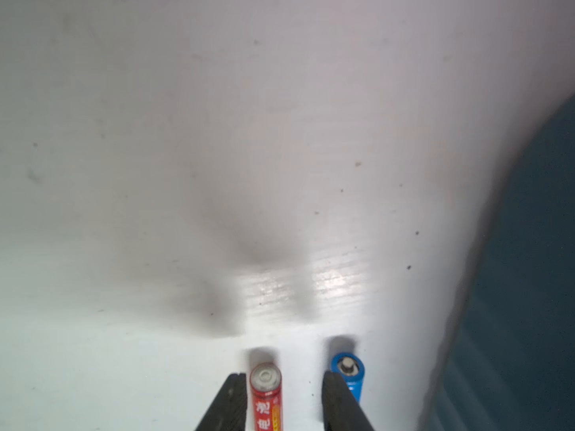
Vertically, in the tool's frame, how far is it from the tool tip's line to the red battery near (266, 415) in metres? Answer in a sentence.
In the tool frame, the up-or-down offset from the tool line to the red battery near (266, 415) is 0.022 meters down.
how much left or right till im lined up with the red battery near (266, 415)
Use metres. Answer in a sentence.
To be in line with the red battery near (266, 415), the fingertips should slide 0.009 meters left.
